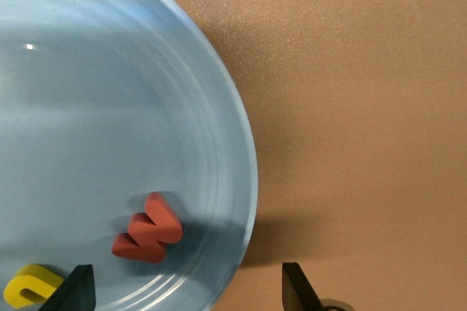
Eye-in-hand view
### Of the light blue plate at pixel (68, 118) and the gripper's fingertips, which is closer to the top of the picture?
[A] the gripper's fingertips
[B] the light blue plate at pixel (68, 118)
B

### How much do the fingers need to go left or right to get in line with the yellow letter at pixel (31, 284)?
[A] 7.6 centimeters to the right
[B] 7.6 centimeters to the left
B

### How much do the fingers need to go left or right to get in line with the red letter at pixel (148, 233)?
1.8 centimeters to the left

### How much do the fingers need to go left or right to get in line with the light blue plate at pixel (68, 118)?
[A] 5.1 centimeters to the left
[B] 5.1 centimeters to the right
A

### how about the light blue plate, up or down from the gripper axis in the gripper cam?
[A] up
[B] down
A

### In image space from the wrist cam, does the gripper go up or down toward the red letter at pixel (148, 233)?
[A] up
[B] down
A

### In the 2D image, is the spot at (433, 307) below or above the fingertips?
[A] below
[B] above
A

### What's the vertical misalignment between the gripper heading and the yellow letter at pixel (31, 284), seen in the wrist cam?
0.3 centimeters down

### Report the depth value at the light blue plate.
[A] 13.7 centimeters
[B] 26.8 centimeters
A

